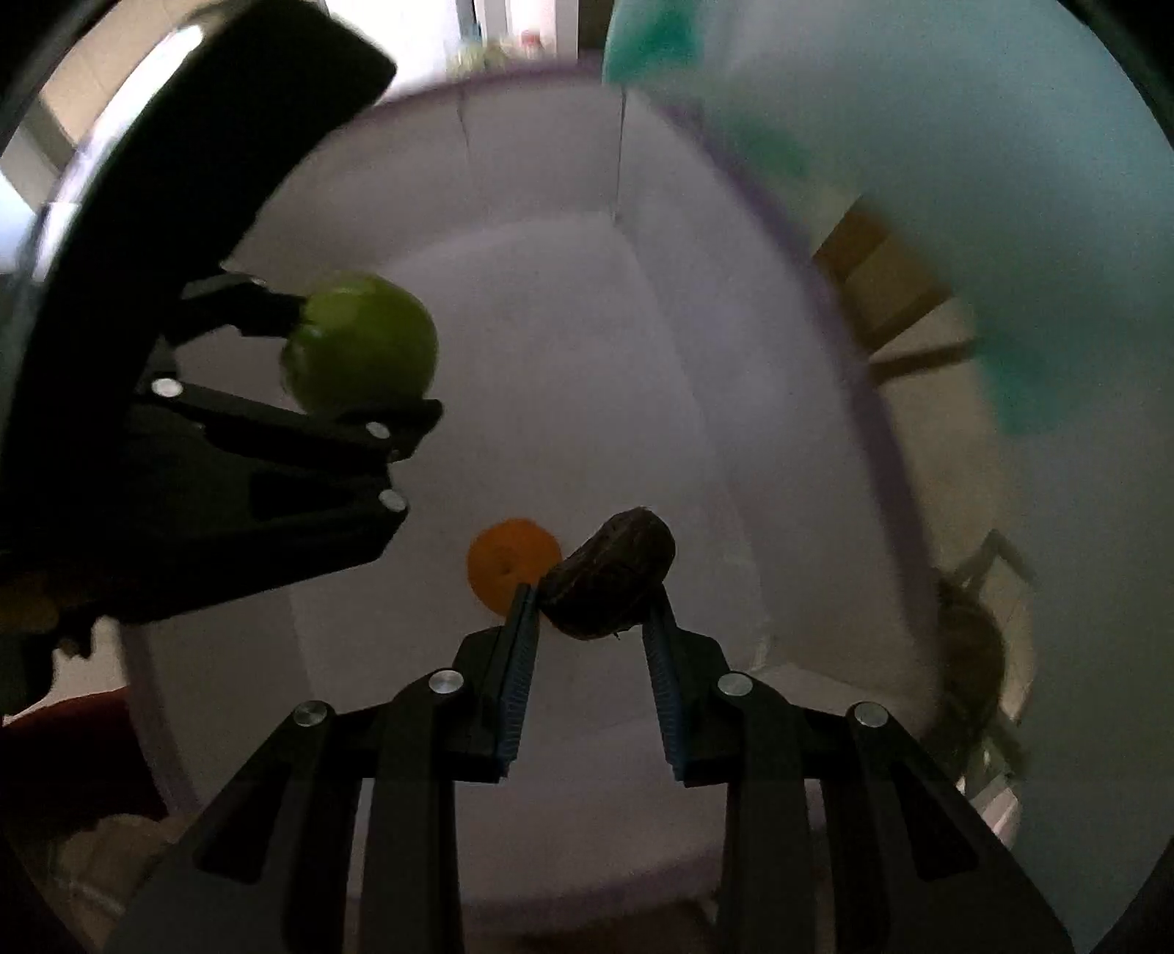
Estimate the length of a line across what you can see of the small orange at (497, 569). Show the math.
True size ≈ 4.0 cm
Edge pixels: (474, 593), (539, 527)
Apparent size = sqrt((539 - 474)^2 + (593 - 527)^2) = 93 px
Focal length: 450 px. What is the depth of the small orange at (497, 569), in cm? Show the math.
Distance = focal length * true size / apparent size = 450 * 4.0 / 93 = 19.4 cm
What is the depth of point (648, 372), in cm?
23.7
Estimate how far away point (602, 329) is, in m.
0.243
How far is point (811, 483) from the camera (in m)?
0.151
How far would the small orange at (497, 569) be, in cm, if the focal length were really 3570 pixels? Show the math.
Distance = focal length * true size / apparent size = 3570 * 4.0 / 93 = 153.5 cm
